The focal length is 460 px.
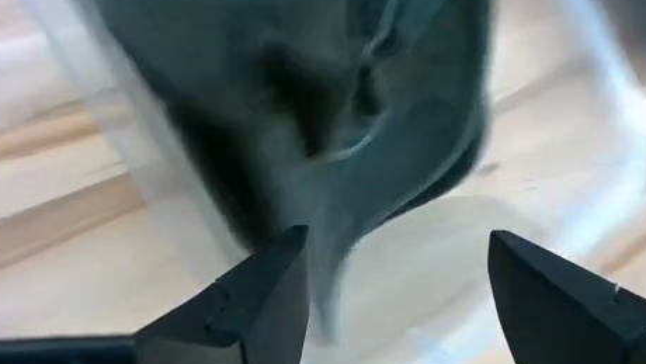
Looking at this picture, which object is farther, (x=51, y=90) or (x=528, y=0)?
(x=528, y=0)

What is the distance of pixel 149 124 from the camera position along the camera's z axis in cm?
32.0

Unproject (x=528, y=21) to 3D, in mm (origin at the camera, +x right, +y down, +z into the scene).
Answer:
(204, -159, 428)

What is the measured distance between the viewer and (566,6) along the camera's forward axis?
446 mm

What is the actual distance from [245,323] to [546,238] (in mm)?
405

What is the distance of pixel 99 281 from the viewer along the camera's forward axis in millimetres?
303

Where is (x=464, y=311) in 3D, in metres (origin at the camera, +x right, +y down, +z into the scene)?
(0.118, 0.108, 0.372)

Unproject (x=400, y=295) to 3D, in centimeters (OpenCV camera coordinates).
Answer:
(6.2, 9.0, 35.9)

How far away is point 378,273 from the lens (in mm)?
356

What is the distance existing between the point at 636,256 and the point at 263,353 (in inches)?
19.61

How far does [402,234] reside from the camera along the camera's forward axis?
1.199 ft

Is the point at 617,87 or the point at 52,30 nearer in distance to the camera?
the point at 52,30

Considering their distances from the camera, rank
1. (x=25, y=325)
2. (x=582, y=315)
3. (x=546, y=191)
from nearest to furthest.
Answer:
(x=582, y=315) → (x=25, y=325) → (x=546, y=191)

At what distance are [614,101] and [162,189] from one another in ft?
1.473

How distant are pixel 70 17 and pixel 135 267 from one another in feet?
0.565

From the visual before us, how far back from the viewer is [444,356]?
1.190 feet

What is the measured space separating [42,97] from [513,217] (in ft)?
1.220

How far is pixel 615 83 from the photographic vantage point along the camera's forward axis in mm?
457

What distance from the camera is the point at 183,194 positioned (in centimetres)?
32.2

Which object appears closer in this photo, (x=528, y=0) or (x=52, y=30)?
(x=52, y=30)

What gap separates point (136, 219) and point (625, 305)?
0.299 meters

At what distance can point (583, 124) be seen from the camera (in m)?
0.436

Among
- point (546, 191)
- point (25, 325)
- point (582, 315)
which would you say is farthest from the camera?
point (546, 191)
